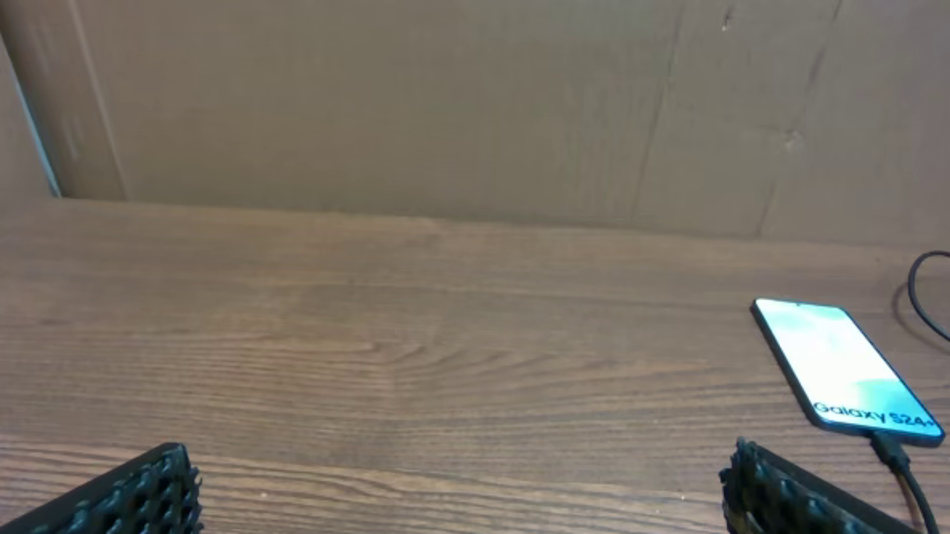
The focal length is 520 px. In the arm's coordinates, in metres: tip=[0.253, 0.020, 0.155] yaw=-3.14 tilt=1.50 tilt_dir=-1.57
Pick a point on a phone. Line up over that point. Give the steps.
Phone: at (844, 368)
Going straight down, the gripper lands: below the image
Offset right in the image ≈ 0.301 m
Offset up in the image ≈ 0.238 m
Image right, in the arm's axes = (cos(yaw), sin(yaw)) = (cos(-3.14), sin(-3.14)) = (-1.000, -0.002)
Image up, in the arm's axes = (-sin(yaw), cos(yaw)) = (0.002, -1.000)
Move = offset right × image right + offset up × image up = 0.301 × (-1.000, -0.002) + 0.238 × (0.002, -1.000) = (-0.301, -0.239) m
Goal = tip + move = (0.253, 0.020) + (-0.301, -0.239) = (-0.048, -0.219) m
Length of the move = √((-0.301)² + (-0.239)²) = 0.384 m
Lined up before moving (within 0.02 m)? 0.384 ≥ 0.02, so no
